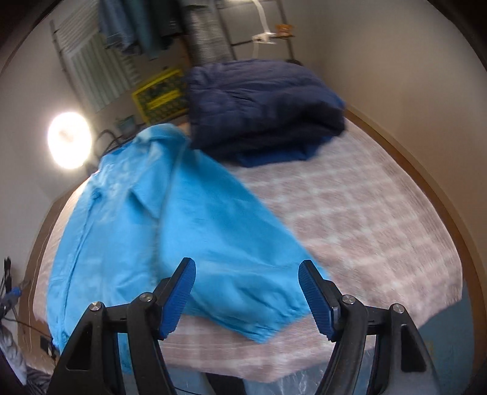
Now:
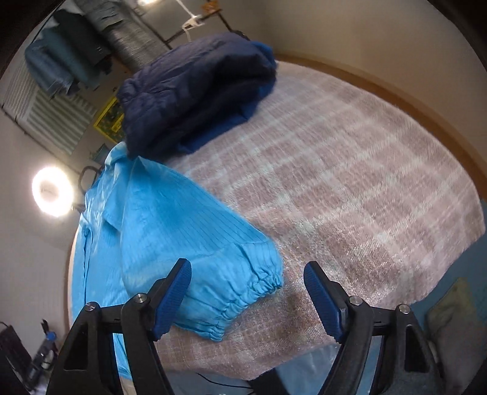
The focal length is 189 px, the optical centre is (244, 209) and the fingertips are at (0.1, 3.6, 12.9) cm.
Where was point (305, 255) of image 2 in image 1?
[343, 285]
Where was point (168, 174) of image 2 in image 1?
[228, 179]
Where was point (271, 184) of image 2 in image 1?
[324, 223]
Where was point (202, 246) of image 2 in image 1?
[257, 256]
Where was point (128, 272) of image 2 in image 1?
[165, 259]
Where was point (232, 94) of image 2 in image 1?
[305, 132]
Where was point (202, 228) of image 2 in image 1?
[259, 241]
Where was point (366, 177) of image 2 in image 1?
[392, 240]
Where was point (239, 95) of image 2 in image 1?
[310, 136]
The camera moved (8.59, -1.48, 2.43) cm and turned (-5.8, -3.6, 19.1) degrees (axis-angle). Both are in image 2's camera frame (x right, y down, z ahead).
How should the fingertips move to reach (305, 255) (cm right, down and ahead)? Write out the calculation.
In image 1: (343, 285)
Lens distortion: too large to triangulate
Depth by eye ≈ 14.4 cm
Right of the camera ≈ 5.0 cm
Down from the camera ≈ 3.7 cm
Offset = (right, down, depth) - fingertips = (5.0, 3.7, 14.4) - (0.1, 3.6, 12.9) = (4.9, 0.1, 1.5) cm
Between the fingers? maybe
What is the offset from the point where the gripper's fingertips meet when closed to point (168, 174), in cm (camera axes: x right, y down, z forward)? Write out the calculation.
In image 1: (228, 179)
Lens distortion: too large to triangulate
Depth by eye ≈ 25.5 cm
Right of the camera ≈ -10.9 cm
Down from the camera ≈ -5.2 cm
Offset = (right, down, depth) - fingertips = (-10.9, -5.2, 25.5) - (0.1, 3.6, 12.9) = (-11.0, -8.8, 12.6) cm
Between the fingers? no
